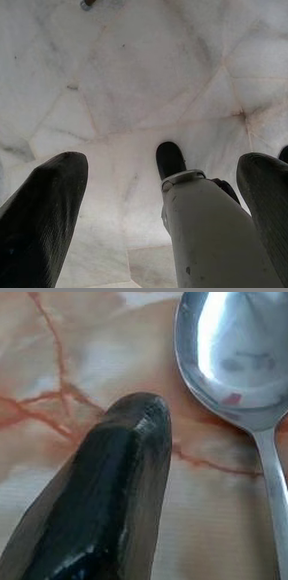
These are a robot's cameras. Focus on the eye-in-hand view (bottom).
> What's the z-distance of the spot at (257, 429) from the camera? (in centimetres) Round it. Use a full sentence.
The spot at (257, 429) has a depth from the camera of 12 cm.
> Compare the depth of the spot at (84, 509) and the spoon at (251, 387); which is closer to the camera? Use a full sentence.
In the depth comparison of the spot at (84, 509) and the spoon at (251, 387), the closer one is the spot at (84, 509).
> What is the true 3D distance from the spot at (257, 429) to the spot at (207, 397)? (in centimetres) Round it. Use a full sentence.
The distance of the spot at (257, 429) from the spot at (207, 397) is about 2 cm.
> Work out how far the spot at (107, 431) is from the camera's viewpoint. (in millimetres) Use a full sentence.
The distance from the camera to the spot at (107, 431) is 77 mm.
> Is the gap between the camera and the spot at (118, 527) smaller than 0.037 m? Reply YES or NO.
NO
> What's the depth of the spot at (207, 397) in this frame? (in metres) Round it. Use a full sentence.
The spot at (207, 397) lies at roughly 0.13 m from the camera.
